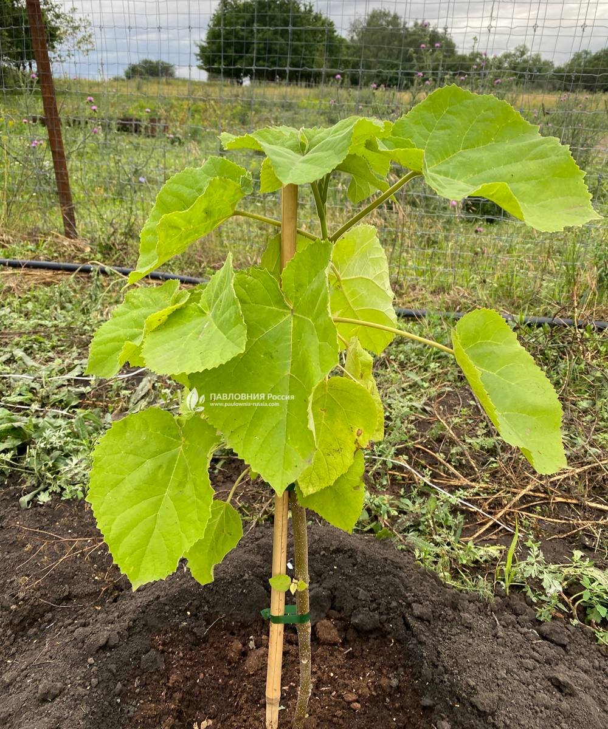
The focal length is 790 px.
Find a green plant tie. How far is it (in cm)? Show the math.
Pixel: (287, 616)
Endpoints: (261, 613), (309, 617)
Size in the image = √((309 - 261)² + (617 - 613)²) = 48 px
Actual size ≈ 6.9 cm
Distance = focal length × actual size / size in the image = 790 × 6.9 / 48 = 113.6 cm
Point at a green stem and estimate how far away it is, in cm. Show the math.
Pixel: (393, 331)
Endpoints: (334, 316), (453, 350)
Size in the image = √((453 - 334)² + (350 - 316)²) = 124 px
Actual size ≈ 15.4 cm
Distance = focal length × actual size / size in the image = 790 × 15.4 / 124 = 98.1 cm
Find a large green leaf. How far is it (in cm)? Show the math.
Pixel: (276, 368)
Endpoints: (256, 471), (311, 243)
Size in the image = √((311 - 256)² + (471 - 243)²) = 235 px
Actual size ≈ 25.6 cm
Distance = focal length × actual size / size in the image = 790 × 25.6 / 235 = 86.1 cm
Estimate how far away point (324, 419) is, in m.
0.96
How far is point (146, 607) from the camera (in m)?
1.41
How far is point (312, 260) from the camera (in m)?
0.85
